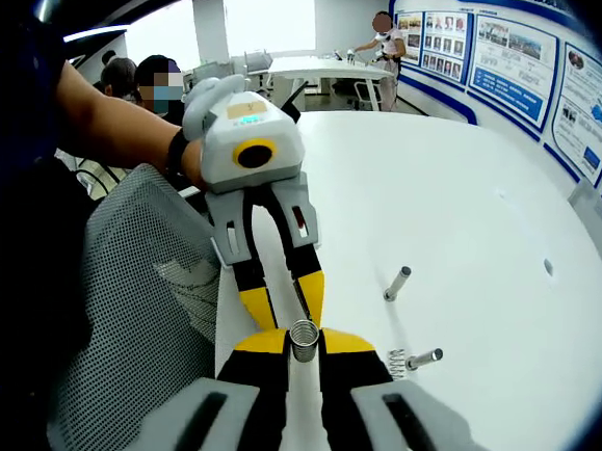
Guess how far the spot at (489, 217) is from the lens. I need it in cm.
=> about 31.1 cm
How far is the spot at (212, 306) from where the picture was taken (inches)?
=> about 10.3 in
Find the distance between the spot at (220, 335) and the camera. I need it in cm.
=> about 21.4 cm
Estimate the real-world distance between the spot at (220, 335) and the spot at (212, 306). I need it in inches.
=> about 2.3 in
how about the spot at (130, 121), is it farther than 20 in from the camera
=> no
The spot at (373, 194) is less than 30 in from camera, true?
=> yes
